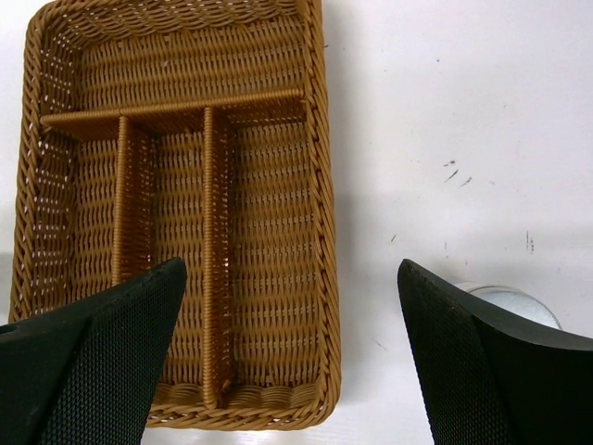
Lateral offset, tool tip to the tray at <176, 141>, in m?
left by 0.13
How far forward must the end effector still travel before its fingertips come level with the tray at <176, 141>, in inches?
9
